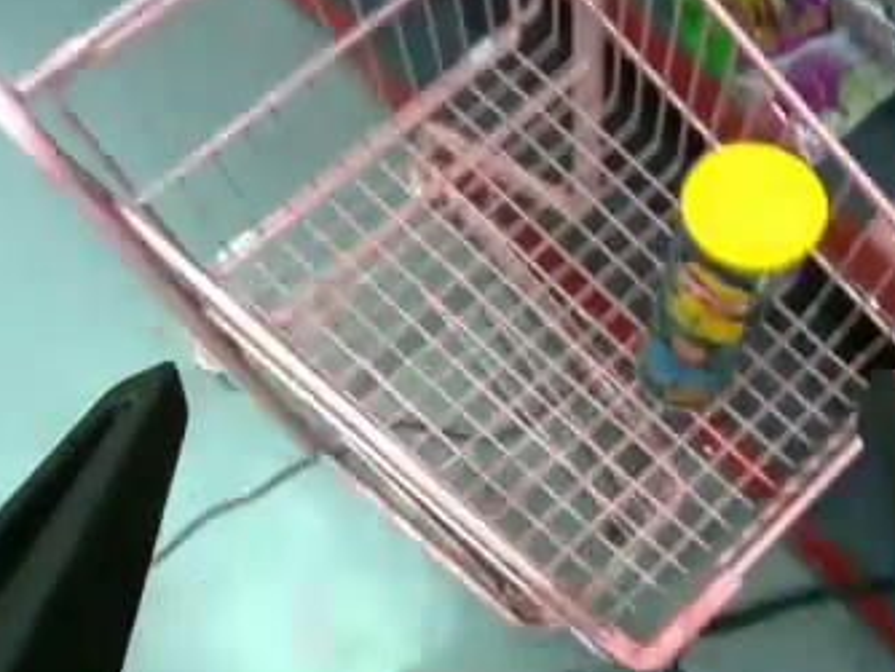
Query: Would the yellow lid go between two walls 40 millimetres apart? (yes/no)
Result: No
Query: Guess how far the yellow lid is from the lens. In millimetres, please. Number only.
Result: 428
